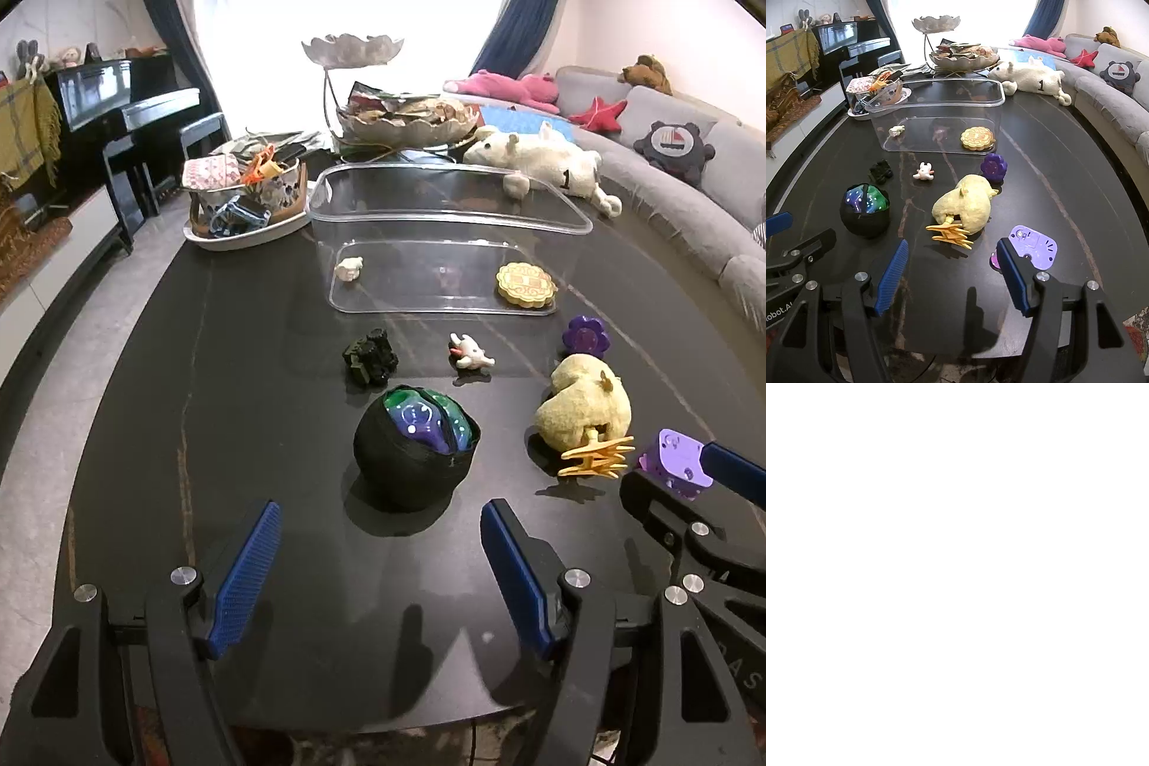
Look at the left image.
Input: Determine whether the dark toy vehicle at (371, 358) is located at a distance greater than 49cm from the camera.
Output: no
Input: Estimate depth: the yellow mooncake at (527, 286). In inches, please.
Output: 11.4
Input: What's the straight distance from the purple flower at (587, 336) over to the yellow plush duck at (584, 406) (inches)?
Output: 3.9
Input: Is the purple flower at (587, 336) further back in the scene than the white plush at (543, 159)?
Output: no
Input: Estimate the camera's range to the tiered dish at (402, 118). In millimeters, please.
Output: 515
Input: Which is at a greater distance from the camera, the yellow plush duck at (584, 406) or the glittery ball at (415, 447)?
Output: yellow plush duck
